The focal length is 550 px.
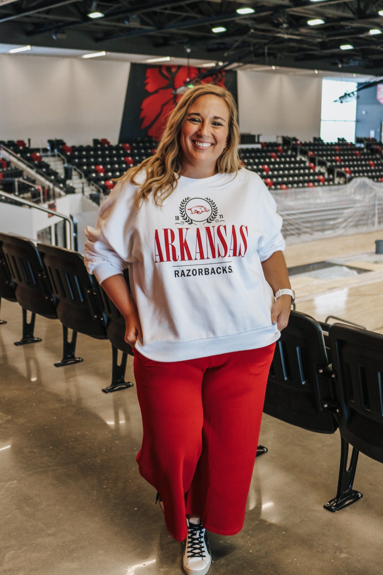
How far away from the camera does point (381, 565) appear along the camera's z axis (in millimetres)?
1738

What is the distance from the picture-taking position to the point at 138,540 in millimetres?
1880

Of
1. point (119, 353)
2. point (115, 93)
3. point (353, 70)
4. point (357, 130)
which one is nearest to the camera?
point (119, 353)

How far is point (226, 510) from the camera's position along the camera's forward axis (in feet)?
5.60

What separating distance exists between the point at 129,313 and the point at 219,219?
0.39 m

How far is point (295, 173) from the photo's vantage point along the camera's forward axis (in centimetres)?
1834

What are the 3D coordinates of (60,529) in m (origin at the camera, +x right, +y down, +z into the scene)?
(-0.46, 0.85, 1.93)

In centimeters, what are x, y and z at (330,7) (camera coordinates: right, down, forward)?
(319, -642, 1262)

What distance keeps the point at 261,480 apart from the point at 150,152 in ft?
53.6

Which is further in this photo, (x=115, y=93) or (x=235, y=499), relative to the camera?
(x=115, y=93)

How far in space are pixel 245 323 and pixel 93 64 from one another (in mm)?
17752

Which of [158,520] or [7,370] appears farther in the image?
[7,370]

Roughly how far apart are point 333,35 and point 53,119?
859 centimetres

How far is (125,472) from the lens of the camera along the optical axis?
7.59ft

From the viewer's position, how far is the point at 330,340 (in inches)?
72.0

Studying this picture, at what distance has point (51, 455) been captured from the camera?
96.1 inches

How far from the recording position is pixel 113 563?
5.78 ft

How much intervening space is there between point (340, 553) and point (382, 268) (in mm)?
8096

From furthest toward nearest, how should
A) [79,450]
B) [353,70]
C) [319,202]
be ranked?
1. [353,70]
2. [319,202]
3. [79,450]

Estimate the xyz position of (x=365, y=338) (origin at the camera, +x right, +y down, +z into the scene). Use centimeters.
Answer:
(54, 16, 170)

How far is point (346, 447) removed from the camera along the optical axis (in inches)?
81.3

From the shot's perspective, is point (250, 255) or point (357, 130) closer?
point (250, 255)

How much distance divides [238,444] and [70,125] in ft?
56.4
